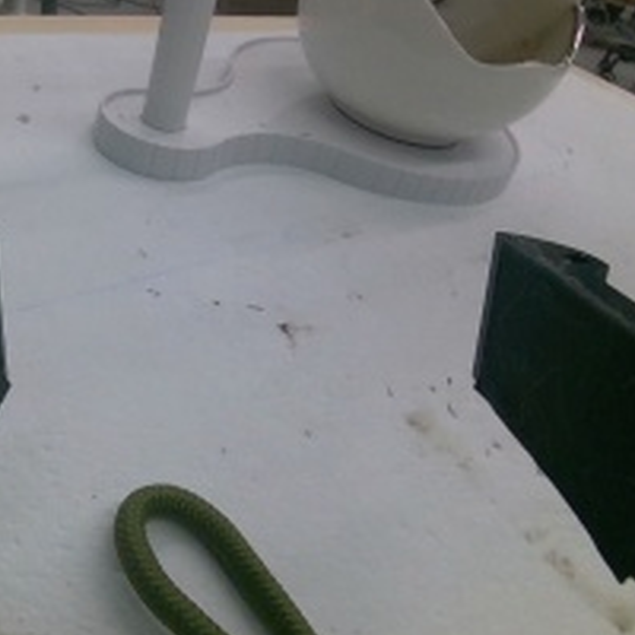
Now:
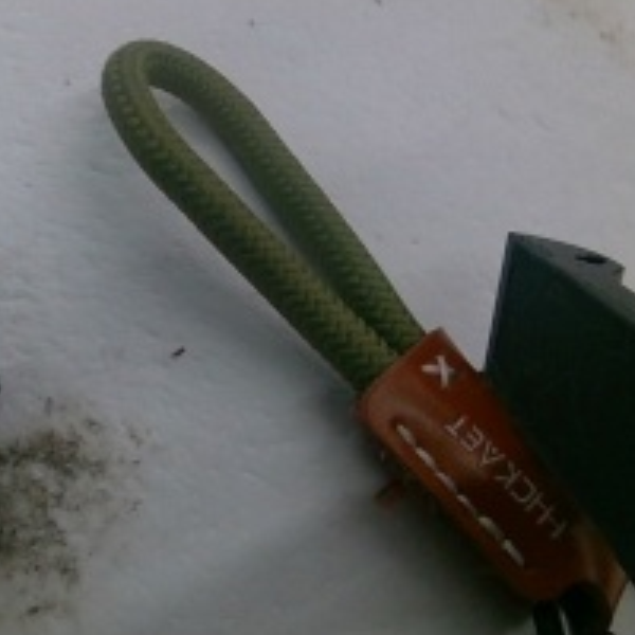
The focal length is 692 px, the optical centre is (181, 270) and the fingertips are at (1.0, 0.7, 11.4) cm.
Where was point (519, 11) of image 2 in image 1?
[402, 444]
